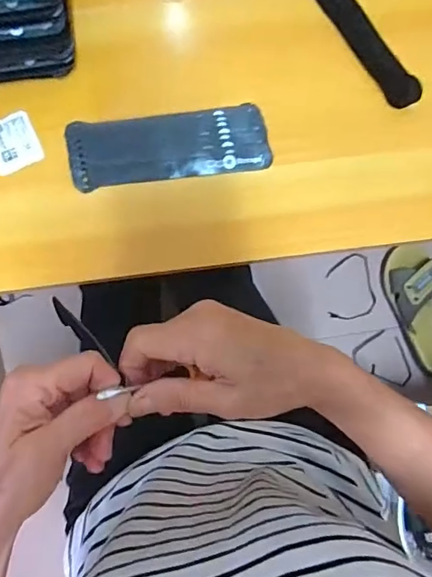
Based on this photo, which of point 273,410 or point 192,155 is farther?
point 192,155

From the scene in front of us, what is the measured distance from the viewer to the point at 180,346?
0.253m

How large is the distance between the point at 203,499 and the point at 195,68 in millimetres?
438

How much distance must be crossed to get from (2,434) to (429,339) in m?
0.862

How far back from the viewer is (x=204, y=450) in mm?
437

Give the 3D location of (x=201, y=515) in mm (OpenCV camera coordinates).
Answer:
(-11, 164, 338)

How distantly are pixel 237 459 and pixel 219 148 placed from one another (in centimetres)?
30.3

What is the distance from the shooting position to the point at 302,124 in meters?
0.508

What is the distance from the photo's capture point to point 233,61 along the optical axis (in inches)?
20.25

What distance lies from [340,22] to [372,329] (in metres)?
0.615

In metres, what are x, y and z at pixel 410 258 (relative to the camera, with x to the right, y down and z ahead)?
(0.389, -0.060, 0.950)

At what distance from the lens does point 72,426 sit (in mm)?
241

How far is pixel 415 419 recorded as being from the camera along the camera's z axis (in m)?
0.304

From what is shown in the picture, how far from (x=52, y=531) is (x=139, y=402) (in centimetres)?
35.3

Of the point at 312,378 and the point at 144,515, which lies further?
the point at 144,515

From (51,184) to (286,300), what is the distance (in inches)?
23.92

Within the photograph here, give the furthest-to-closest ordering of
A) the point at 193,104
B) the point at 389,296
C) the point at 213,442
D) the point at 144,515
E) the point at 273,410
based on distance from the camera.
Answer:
the point at 389,296, the point at 193,104, the point at 213,442, the point at 144,515, the point at 273,410

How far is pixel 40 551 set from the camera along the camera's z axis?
497 millimetres

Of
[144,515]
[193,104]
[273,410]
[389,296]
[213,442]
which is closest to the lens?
[273,410]

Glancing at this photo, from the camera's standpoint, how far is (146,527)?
332 mm

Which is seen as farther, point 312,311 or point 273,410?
point 312,311

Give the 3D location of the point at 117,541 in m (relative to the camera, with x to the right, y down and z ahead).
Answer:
(-0.068, 0.172, 0.315)

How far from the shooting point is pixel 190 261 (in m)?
0.474
